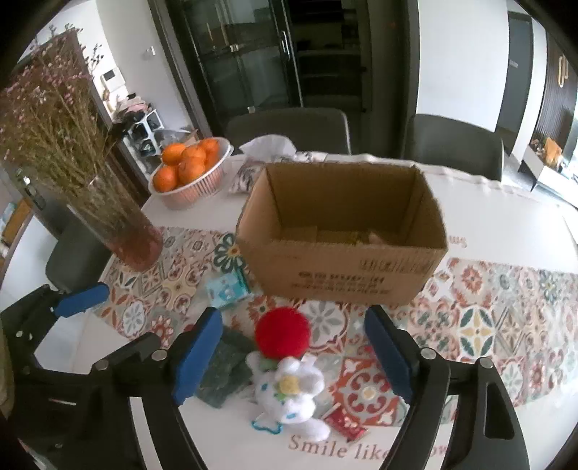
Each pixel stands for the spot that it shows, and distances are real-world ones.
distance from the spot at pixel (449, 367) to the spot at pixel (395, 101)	1.638 m
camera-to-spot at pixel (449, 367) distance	0.061 m
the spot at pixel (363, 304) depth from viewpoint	0.325 m
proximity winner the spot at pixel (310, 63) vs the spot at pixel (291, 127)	The spot at pixel (291, 127)
